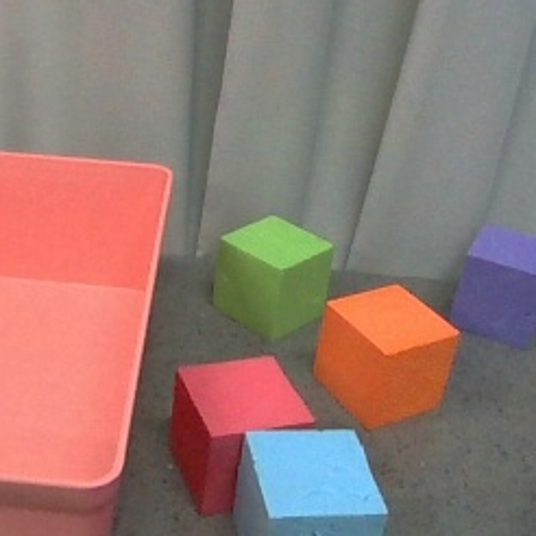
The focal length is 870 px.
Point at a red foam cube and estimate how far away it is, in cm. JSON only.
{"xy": [236, 428], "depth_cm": 45.0}
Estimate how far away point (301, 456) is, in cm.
43.3
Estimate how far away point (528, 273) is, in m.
0.61
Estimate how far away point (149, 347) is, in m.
0.62
